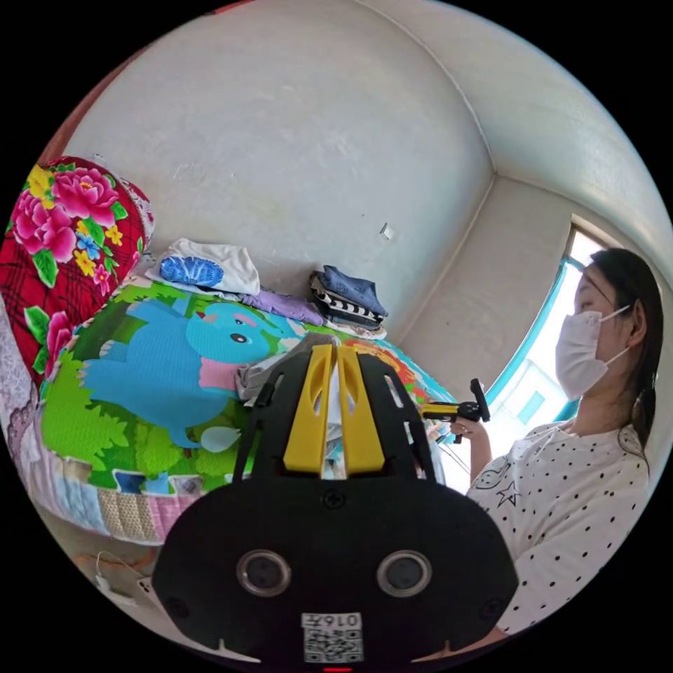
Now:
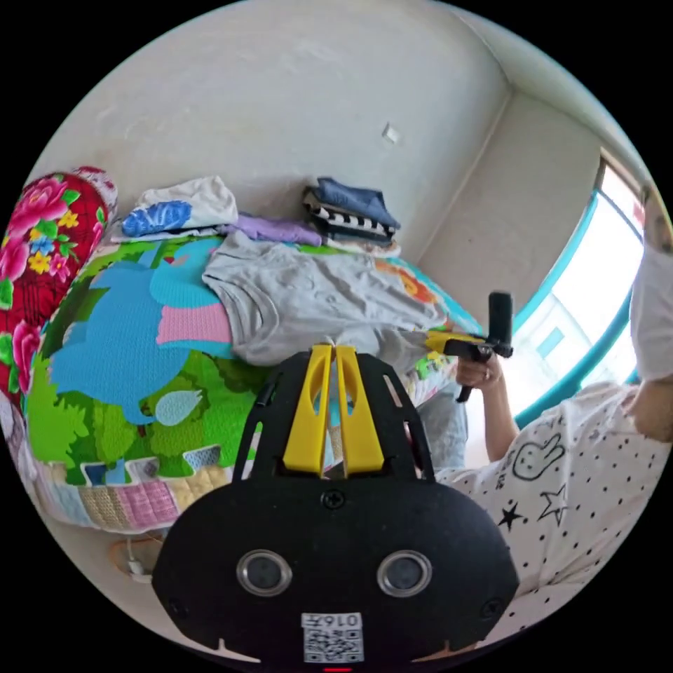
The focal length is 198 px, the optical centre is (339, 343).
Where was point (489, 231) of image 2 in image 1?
[465, 315]
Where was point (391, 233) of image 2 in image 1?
[380, 320]
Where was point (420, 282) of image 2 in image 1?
[402, 361]
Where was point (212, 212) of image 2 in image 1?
[239, 281]
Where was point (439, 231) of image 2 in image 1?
[420, 316]
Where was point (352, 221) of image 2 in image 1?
[349, 308]
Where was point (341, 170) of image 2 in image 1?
[343, 262]
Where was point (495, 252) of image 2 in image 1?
[470, 333]
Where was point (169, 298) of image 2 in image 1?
[204, 349]
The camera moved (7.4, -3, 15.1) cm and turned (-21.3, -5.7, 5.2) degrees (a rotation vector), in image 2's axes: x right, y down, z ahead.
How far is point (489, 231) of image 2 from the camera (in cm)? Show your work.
Match in image 1: (465, 315)
Lens distortion: too large to triangulate
Estimated depth ~ 162.4 cm
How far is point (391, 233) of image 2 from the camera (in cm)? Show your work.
Match in image 1: (380, 320)
Lens distortion: too large to triangulate
Estimated depth ~ 109.3 cm
